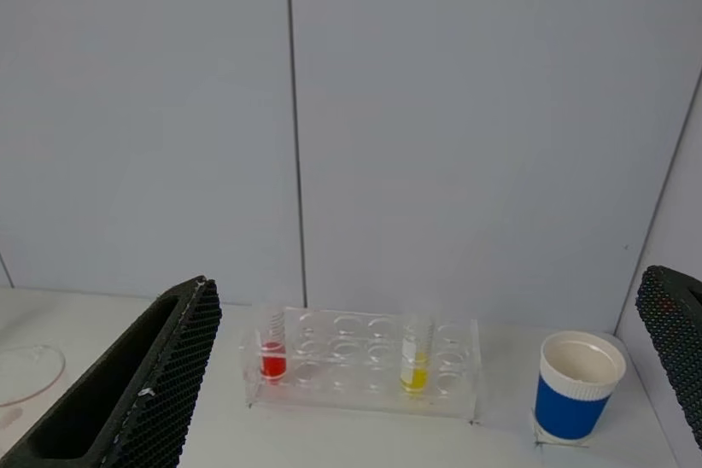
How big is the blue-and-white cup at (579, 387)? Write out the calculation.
Real span ~ 10.6 cm
Edge pixels: (573, 441), (586, 332)
Span in pixels = sqrt((586 - 573)**2 + (441 - 332)**2) = 110 px
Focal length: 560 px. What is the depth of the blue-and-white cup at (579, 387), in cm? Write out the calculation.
Depth = focal length * real span / span in pixels = 560 * 10.6 / 110 = 54.0 cm
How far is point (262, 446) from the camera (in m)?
0.534
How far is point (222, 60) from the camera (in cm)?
55.2
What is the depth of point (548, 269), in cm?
66.5
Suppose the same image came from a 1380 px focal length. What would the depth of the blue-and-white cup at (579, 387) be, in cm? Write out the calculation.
Depth = focal length * real span / span in pixels = 1380 * 10.6 / 110 = 133.0 cm
